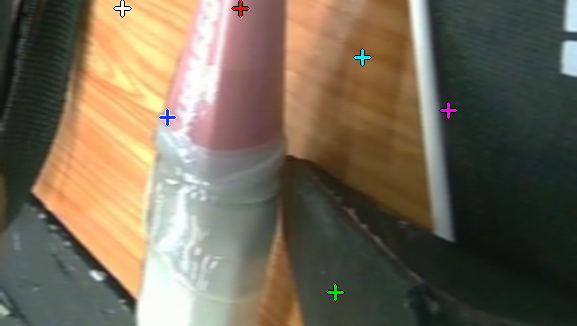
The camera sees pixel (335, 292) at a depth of 11.3 cm.
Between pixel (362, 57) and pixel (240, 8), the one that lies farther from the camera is pixel (362, 57).
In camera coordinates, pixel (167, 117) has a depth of 12.6 cm.
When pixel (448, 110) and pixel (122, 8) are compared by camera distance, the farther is pixel (122, 8).
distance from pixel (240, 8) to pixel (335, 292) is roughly 4.7 cm
